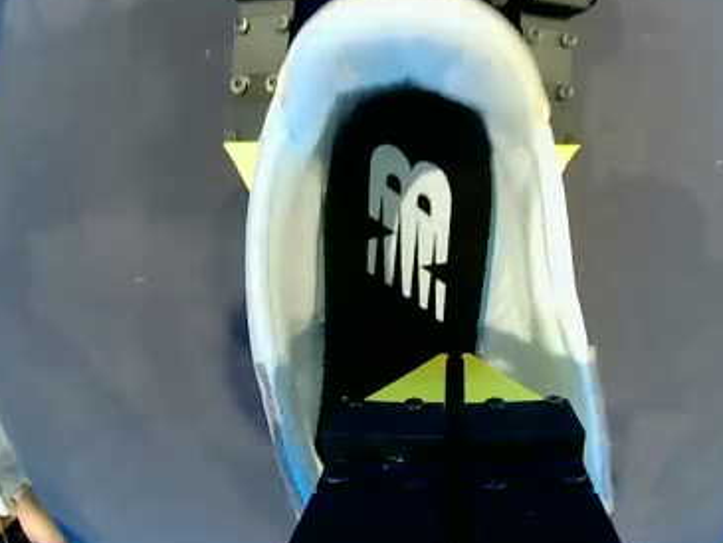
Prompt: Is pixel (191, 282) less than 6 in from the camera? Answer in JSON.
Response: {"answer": false}

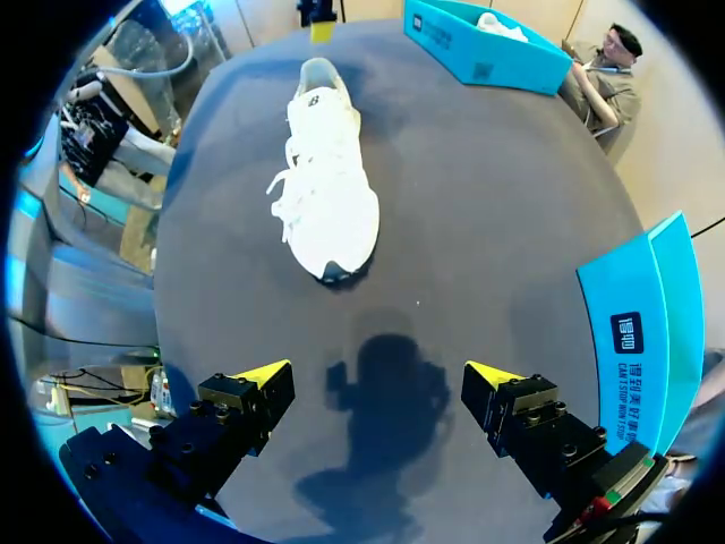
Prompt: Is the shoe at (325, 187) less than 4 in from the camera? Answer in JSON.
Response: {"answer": false}

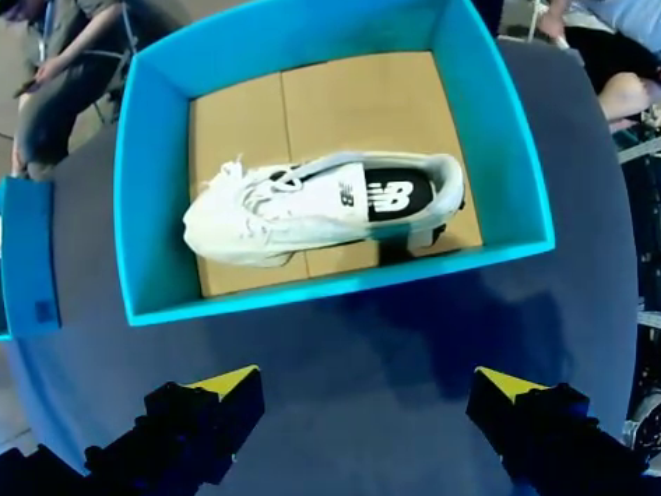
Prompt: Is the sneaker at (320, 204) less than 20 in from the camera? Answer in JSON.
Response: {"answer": true}

